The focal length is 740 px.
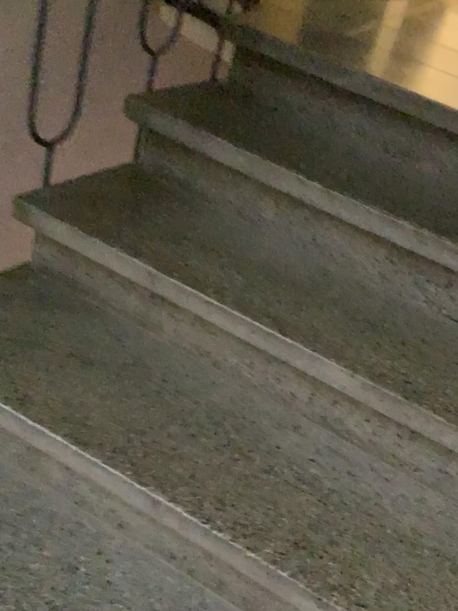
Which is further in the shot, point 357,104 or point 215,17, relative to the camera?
point 215,17

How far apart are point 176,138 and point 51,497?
78cm

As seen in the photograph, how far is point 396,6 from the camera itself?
2940 millimetres

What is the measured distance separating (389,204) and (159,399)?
1.96 ft

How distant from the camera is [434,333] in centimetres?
138

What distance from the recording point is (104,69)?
2.34m

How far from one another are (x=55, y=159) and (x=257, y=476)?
4.98 feet

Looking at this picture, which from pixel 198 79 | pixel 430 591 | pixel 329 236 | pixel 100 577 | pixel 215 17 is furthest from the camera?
pixel 198 79

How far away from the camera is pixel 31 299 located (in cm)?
148

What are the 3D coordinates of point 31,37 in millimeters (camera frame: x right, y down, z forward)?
(-465, -628, 1797)

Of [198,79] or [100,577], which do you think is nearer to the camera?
[100,577]

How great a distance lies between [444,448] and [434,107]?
0.78 metres

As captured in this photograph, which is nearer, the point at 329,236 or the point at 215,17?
the point at 329,236

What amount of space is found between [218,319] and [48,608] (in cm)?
54

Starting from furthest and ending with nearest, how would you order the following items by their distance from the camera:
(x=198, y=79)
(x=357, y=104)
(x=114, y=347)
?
(x=198, y=79)
(x=357, y=104)
(x=114, y=347)

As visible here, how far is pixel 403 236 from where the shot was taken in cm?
142

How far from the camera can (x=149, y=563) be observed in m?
1.18

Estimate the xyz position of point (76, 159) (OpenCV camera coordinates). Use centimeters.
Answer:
(-49, -46, 241)

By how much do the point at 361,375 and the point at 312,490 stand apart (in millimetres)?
203

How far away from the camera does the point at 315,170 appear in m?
1.58

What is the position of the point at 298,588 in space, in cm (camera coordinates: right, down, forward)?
(10, 39, 102)

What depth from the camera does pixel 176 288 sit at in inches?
52.1

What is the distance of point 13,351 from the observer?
1.31 metres
